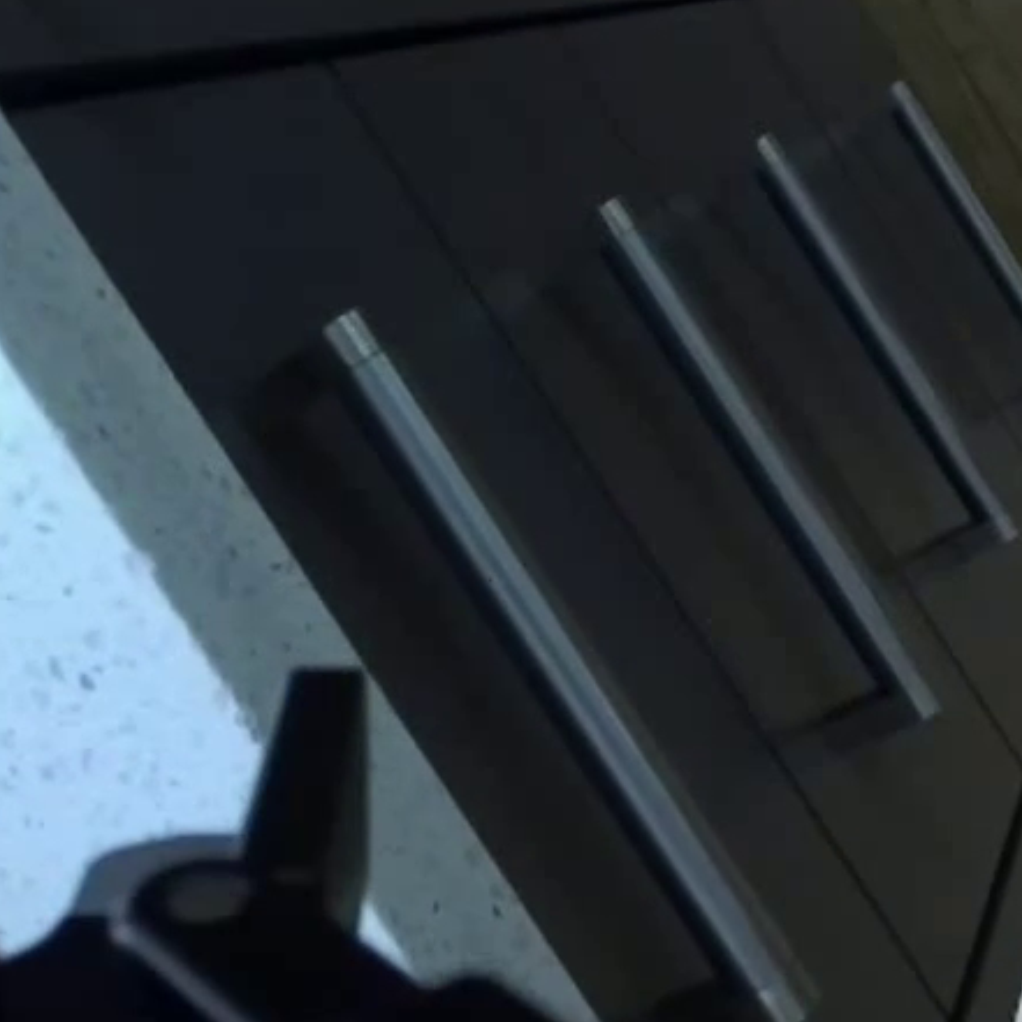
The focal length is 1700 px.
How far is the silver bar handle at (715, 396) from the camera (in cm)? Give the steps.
Physical size ≈ 16.9 cm
Edges: (611, 202), (894, 729)
Size in the image = √((894 − 611)² + (729 − 202)²) = 598 px
Depth = focal length × physical size ÷ size in the image = 1700 × 16.9 ÷ 598 = 48.0 cm
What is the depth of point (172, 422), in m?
0.301
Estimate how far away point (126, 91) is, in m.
0.372
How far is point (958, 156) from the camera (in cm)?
109.5
